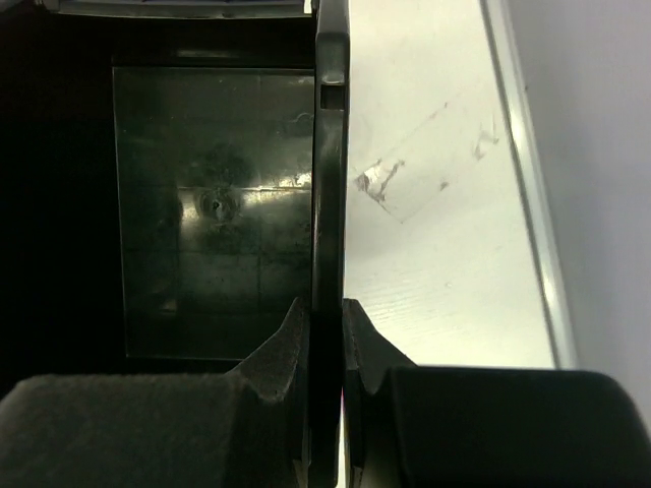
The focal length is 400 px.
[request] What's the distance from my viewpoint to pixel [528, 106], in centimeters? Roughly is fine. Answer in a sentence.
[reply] The scene depth at pixel [528, 106] is 27 cm.
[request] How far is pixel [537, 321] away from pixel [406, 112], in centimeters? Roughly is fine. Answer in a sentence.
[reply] A string stretched from pixel [537, 321] to pixel [406, 112] would measure 17 cm.
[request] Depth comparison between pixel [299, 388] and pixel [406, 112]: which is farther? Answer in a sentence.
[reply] Of pixel [299, 388] and pixel [406, 112], the more remote from the camera is pixel [406, 112].
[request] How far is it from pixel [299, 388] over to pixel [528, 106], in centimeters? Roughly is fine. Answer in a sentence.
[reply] In the real scene, pixel [299, 388] and pixel [528, 106] are separated by 26 cm, point to point.
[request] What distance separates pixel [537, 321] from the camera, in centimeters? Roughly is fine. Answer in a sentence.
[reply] The distance between the camera and pixel [537, 321] comes out to 28 cm.
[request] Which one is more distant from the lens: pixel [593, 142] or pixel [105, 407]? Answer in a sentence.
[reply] Of the two, pixel [593, 142] and pixel [105, 407], the farther is pixel [593, 142].
